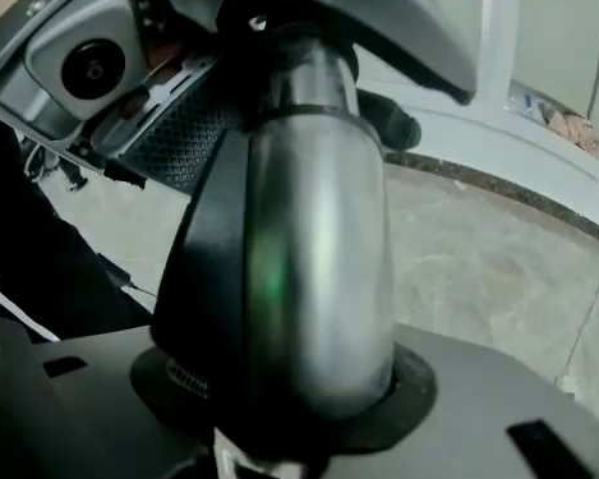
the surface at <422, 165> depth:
976 millimeters
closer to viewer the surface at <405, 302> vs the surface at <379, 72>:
The surface at <405, 302>
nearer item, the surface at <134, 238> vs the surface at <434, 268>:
The surface at <434, 268>
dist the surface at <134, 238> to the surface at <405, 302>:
991 millimeters
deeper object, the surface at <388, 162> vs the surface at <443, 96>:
The surface at <388, 162>
